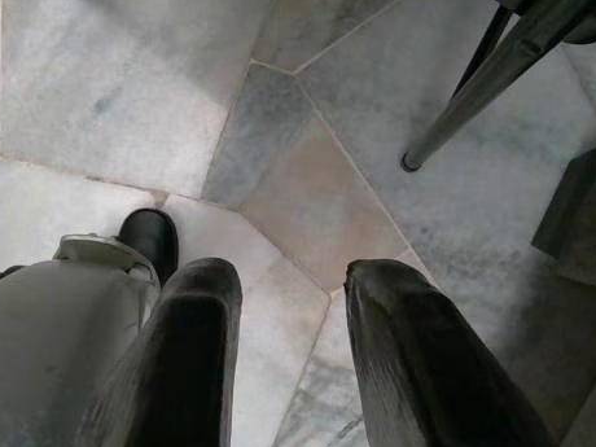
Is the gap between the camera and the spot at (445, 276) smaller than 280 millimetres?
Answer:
No
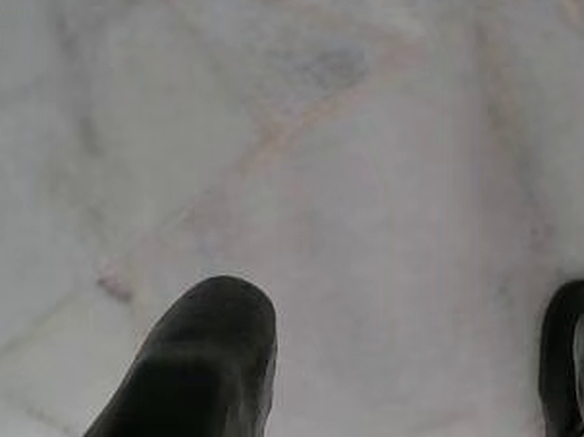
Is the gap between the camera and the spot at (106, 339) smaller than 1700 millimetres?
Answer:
Yes
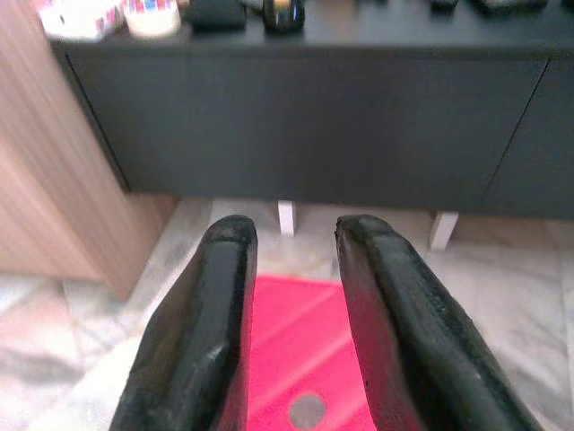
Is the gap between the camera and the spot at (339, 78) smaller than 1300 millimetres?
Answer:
Yes
